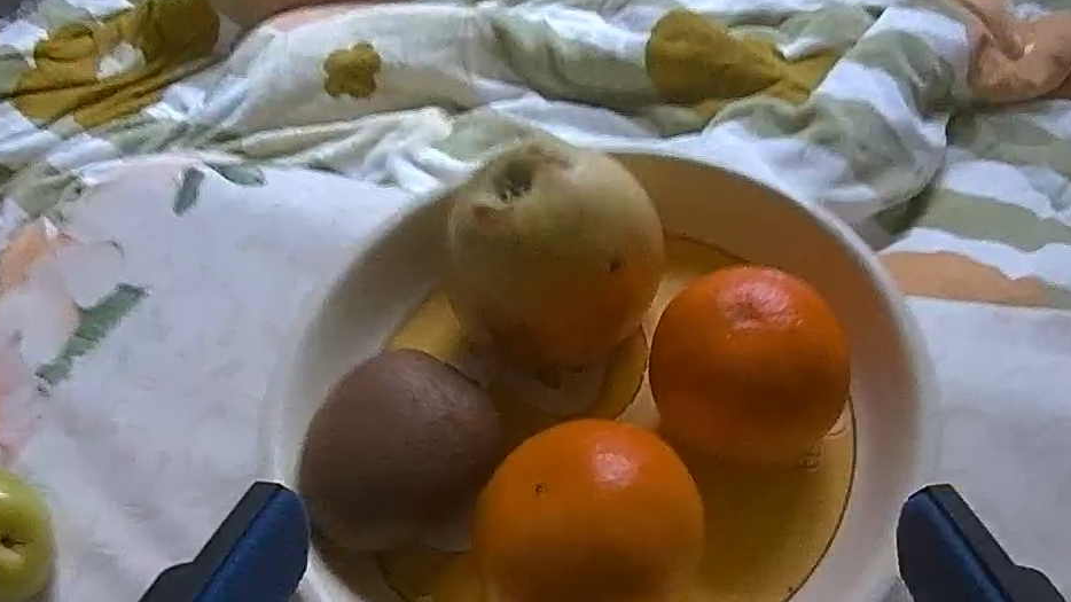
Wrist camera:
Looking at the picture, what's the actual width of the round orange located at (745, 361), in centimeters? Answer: Approximately 5.6 cm
